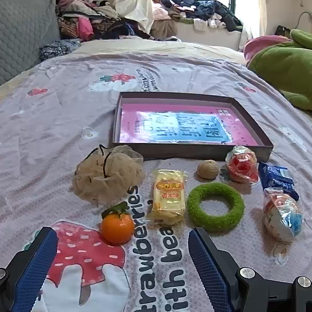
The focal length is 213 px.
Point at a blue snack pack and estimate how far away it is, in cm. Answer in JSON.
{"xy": [277, 178], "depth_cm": 26.8}
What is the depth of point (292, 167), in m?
0.317
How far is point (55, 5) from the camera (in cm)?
125.9
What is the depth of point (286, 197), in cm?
20.5
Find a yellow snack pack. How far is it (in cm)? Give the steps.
Position in the image: (169, 196)
Endpoints: (152, 196), (185, 199)
Apparent size = sqrt((185 - 152)^2 + (199 - 196)^2) = 33 px
True size: about 4.0 cm
Depth = focal length * true size / apparent size = 213 * 4.0 / 33 = 25.8 cm
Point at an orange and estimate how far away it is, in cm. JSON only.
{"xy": [117, 227], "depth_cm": 22.7}
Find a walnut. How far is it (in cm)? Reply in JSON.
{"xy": [207, 169], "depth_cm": 29.2}
